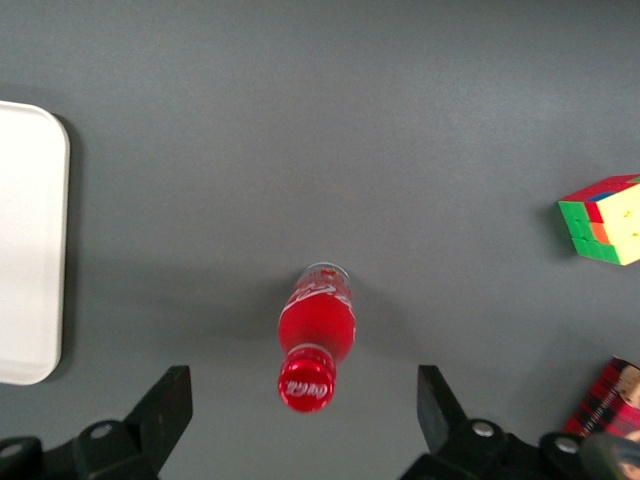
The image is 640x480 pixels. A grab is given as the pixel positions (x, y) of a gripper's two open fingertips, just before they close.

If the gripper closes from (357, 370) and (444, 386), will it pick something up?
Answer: No

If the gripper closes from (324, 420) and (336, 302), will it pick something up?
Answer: Yes

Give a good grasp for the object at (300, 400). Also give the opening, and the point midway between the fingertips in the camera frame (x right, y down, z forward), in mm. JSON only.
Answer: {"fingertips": [[264, 355], [353, 366]], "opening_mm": 50, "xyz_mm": [-9, 68, 215]}

